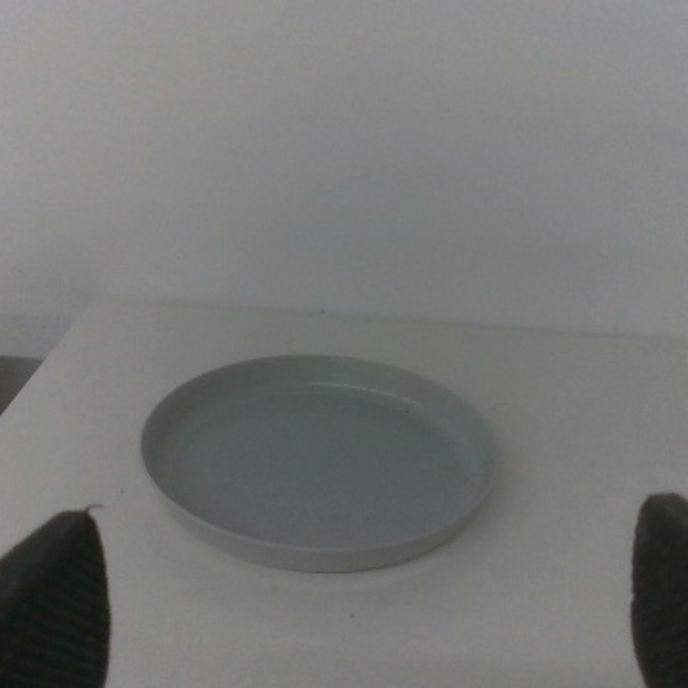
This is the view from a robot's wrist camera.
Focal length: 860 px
The grey-blue bowl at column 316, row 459 lies ahead of the gripper tips, along the gripper axis, by 30.9cm.
